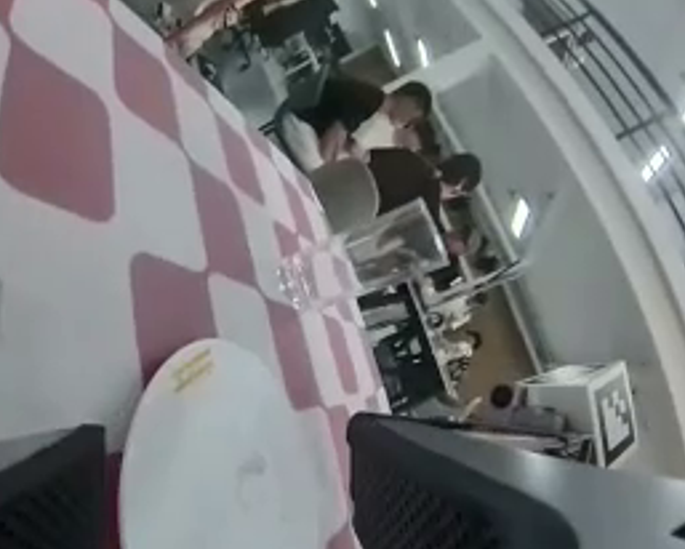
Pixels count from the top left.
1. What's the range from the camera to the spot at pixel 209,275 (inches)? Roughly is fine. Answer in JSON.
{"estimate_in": 9}
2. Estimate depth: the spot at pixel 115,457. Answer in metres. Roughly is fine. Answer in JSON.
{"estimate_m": 0.12}
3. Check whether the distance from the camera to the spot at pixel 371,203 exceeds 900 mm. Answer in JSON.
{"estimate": true}
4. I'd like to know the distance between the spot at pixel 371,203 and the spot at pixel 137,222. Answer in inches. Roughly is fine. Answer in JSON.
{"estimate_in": 57}
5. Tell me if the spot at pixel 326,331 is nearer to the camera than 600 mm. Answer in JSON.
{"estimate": true}
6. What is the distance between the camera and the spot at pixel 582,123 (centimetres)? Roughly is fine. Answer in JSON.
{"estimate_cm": 350}
